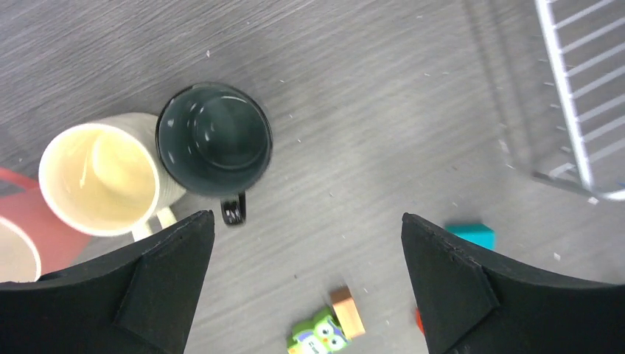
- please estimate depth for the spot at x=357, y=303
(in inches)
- Somewhere near 15.5 inches.
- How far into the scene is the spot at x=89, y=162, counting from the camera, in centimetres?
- Approximately 27.3 centimetres.
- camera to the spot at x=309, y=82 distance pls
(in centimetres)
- Its depth is about 32.6 centimetres.
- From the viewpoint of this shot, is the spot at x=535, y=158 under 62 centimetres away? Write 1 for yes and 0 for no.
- 1
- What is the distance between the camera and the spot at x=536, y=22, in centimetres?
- About 33.3 centimetres.
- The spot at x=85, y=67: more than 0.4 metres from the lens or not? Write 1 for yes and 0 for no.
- 0
